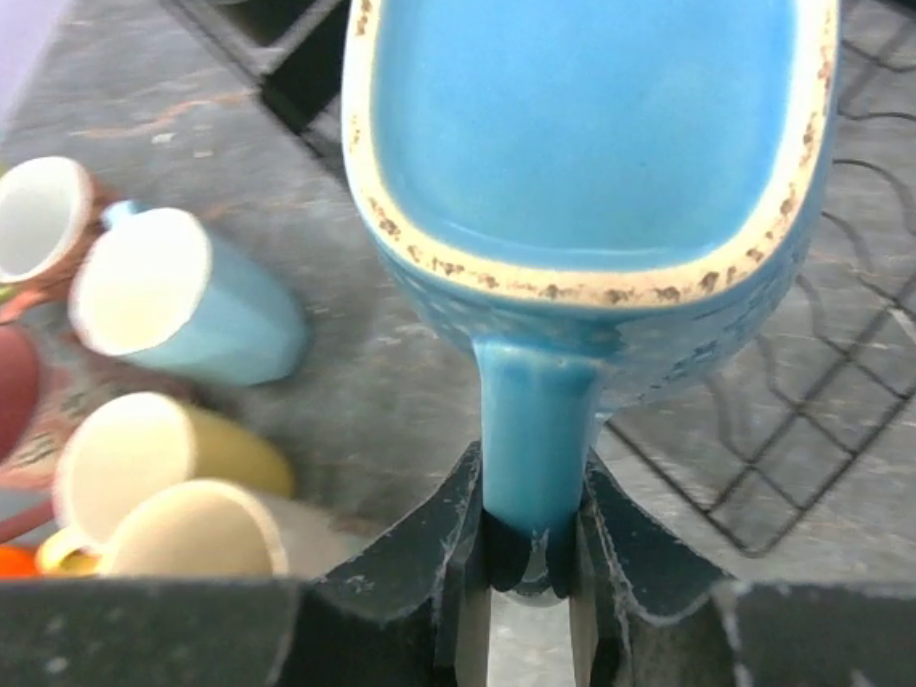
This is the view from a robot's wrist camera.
which way would the beige cup at (209, 530) have to go, left or right, to be in the middle of the frame horizontally?
(A) right
(B) left
A
From the beige cup at (209, 530), in which camera directions and by how much does the blue cup at (180, 308) lie? Left/right, up/down, forward/back please.
(A) left by 3.3 cm, up by 10.3 cm, forward by 3.8 cm
(B) right by 3.3 cm, up by 10.3 cm, forward by 3.8 cm
(C) left by 3.3 cm, down by 10.3 cm, forward by 3.8 cm
(D) right by 3.3 cm, down by 10.3 cm, forward by 3.8 cm
A
Is the blue cup at (180, 308) too wide to fit between gripper fingers that open to 3.6 cm?
(A) Yes
(B) No
A
